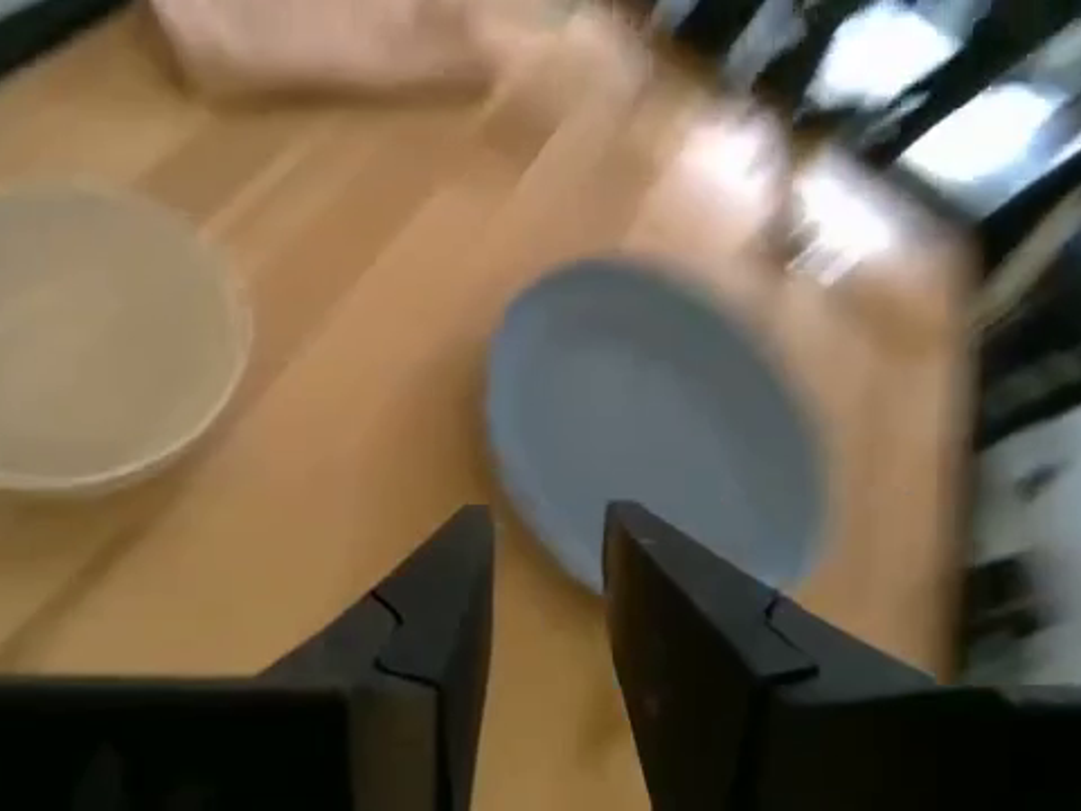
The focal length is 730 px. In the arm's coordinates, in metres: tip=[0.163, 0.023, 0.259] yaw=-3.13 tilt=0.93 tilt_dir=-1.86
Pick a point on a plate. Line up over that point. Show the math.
Plate: at (663, 440)
Spot straight below the gripper: (279, 733)
Offset right in the picture ≈ 0.231 m
Offset up in the picture ≈ 0.193 m
Picture right, in the arm's axes = (cos(yaw), sin(yaw)) = (cos(-3.13), sin(-3.13)) = (-1.000, -0.012)
Picture up, in the arm's axes = (-sin(yaw), cos(yaw)) = (0.012, -1.000)
Move = offset right × picture right + offset up × picture up = 0.231 × (-1.000, -0.012) + 0.193 × (0.012, -1.000) = (-0.229, -0.196) m
New position = tip + move = (0.163, 0.023) + (-0.229, -0.196) = (-0.066, -0.173) m
Length of the move = √((-0.229)² + (-0.196)²) = 0.301 m
Already lined up (within 0.02 m)? 0.301 ≥ 0.02, so no
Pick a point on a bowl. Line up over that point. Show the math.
Bowl: at (43, 334)
Spot straight below the gripper: (279, 733)
Offset right in the picture ≈ -0.144 m
Offset up in the picture ≈ 0.183 m
Picture right, in the arm's axes = (cos(yaw), sin(yaw)) = (cos(-3.13), sin(-3.13)) = (-1.000, -0.012)
Picture up, in the arm's axes = (-sin(yaw), cos(yaw)) = (0.012, -1.000)
Move = offset right × picture right + offset up × picture up = -0.144 × (-1.000, -0.012) + 0.183 × (0.012, -1.000) = (0.146, -0.181) m
New position = tip + move = (0.163, 0.023) + (0.146, -0.181) = (0.309, -0.158) m
Length of the move = √(0.146² + (-0.181)²) = 0.233 m
Already lined up (within 0.02 m)? 0.233 ≥ 0.02, so no
